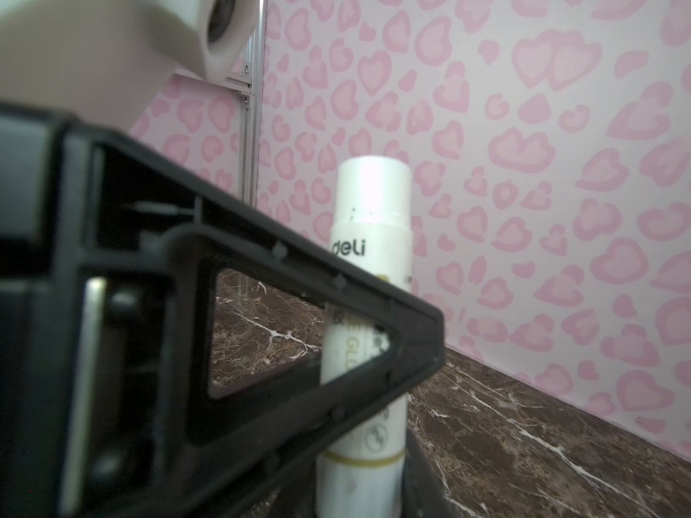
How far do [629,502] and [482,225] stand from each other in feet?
1.347

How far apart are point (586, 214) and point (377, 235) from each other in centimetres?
55.2

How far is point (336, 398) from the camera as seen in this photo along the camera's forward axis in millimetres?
62

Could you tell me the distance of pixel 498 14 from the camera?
0.475m

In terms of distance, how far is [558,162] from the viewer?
1.550 feet

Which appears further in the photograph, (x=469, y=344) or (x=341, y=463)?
(x=469, y=344)

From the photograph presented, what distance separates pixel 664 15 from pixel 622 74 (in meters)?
0.071

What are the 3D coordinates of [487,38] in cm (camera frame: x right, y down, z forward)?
(24.2, -34.9, 48.9)

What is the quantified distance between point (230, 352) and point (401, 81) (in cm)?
55.6

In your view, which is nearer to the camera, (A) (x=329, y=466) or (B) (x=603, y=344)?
(A) (x=329, y=466)

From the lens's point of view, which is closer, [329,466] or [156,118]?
[329,466]

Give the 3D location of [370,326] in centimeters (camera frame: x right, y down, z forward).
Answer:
(0.6, 1.6, 7.4)

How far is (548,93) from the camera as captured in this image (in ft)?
1.520

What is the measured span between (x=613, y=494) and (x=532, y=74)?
0.579m

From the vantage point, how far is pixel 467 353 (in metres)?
0.609

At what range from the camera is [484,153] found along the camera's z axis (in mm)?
523

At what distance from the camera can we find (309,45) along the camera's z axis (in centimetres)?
64.4

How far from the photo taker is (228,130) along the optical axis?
28.05 inches

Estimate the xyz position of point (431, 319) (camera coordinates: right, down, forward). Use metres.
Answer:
(0.022, 0.015, 0.076)

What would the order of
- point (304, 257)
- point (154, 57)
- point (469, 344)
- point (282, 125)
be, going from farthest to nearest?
point (282, 125), point (469, 344), point (154, 57), point (304, 257)

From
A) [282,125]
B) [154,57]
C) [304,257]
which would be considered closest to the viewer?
[304,257]

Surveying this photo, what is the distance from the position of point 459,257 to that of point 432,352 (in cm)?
54.5

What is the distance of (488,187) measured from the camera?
1.738 ft
